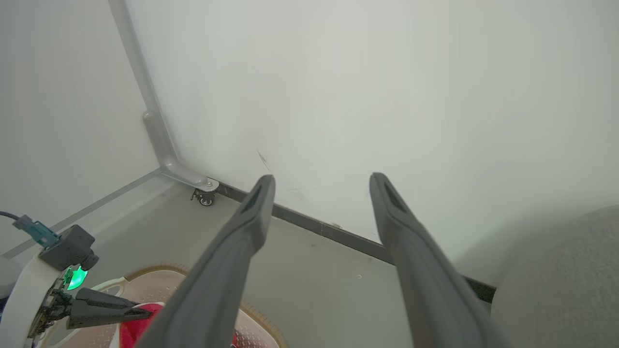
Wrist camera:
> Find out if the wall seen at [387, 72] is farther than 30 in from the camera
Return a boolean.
False
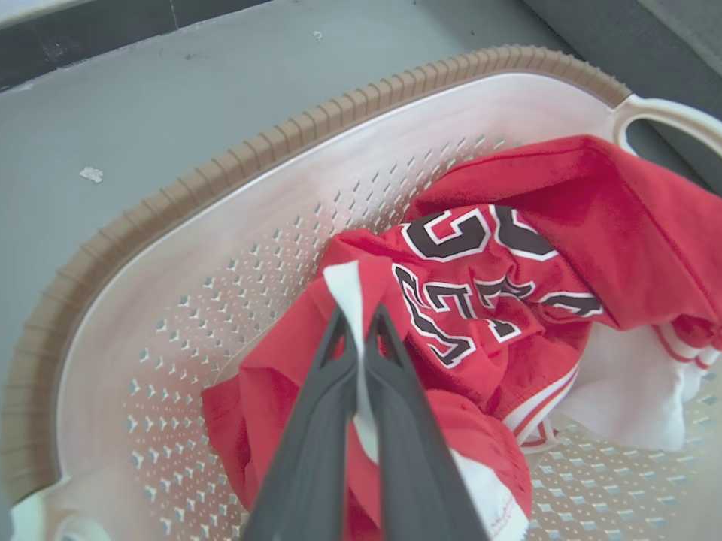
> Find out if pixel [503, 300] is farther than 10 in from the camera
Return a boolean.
False
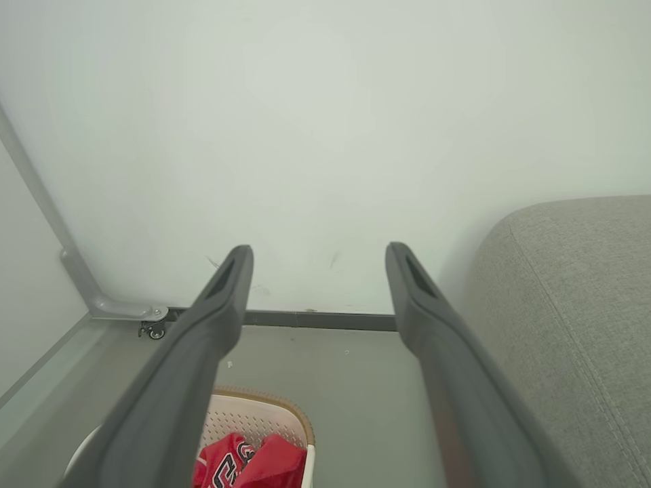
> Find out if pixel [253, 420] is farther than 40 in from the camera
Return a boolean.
False
